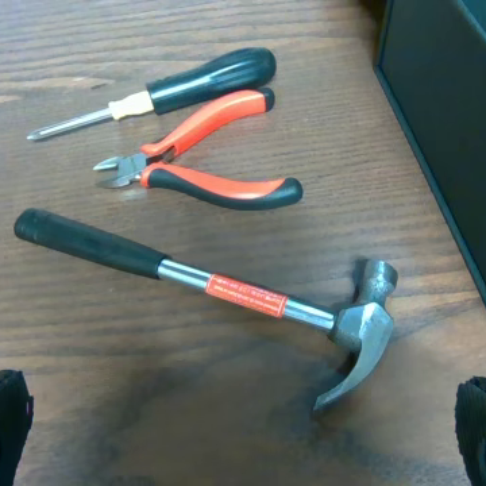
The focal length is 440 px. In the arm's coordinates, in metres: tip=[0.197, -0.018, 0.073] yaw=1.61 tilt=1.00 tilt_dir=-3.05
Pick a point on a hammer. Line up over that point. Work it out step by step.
Hammer: at (357, 326)
Spot straight below the gripper: (259, 443)
Error right in the picture ≈ 0.039 m
Error up in the picture ≈ 0.041 m
Picture right, in the arm's axes = (cos(yaw), sin(yaw)) = (cos(1.61), sin(1.61)) = (-0.039, 0.999)
Picture up, in the arm's axes = (-sin(yaw), cos(yaw)) = (-0.999, -0.039)
Move = error right * picture right + error up * picture up = 0.039 * (-0.039, 0.999) + 0.041 * (-0.999, -0.039) = (-0.042, 0.037) m
Goal = tip + move = (0.197, -0.018) + (-0.042, 0.037) = (0.155, 0.019) m
Length of the move = sqrt((-0.042)^2 + 0.037^2) = 0.056 m
Lined up before moving (within 0.02 m)? 0.056 >= 0.02, so no
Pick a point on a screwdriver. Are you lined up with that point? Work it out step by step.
Screwdriver: at (239, 69)
Spot straight below the gripper: (259, 443)
Error right in the picture ≈ -0.010 m
Error up in the picture ≈ 0.194 m
Picture right, in the arm's axes = (cos(yaw), sin(yaw)) = (cos(1.61), sin(1.61)) = (-0.039, 0.999)
Picture up, in the arm's axes = (-sin(yaw), cos(yaw)) = (-0.999, -0.039)
Move = error right * picture right + error up * picture up = -0.010 * (-0.039, 0.999) + 0.194 * (-0.999, -0.039) = (-0.193, -0.018) m
Goal = tip + move = (0.197, -0.018) + (-0.193, -0.018) = (0.004, -0.036) m
Length of the move = sqrt((-0.193)^2 + (-0.018)^2) = 0.194 m
Lined up (within 0.02 m)? 0.194 >= 0.02, so no
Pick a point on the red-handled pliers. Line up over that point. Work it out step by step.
Red-handled pliers: at (143, 168)
Spot straight below the gripper: (259, 443)
Error right in the picture ≈ -0.060 m
Error up in the picture ≈ 0.130 m
Picture right, in the arm's axes = (cos(yaw), sin(yaw)) = (cos(1.61), sin(1.61)) = (-0.039, 0.999)
Picture up, in the arm's axes = (-sin(yaw), cos(yaw)) = (-0.999, -0.039)
Move = error right * picture right + error up * picture up = -0.060 * (-0.039, 0.999) + 0.130 * (-0.999, -0.039) = (-0.128, -0.065) m
Goal = tip + move = (0.197, -0.018) + (-0.128, -0.065) = (0.069, -0.083) m
Length of the move = sqrt((-0.128)^2 + (-0.065)^2) = 0.144 m
Lined up before moving (within 0.02 m)? 0.144 >= 0.02, so no
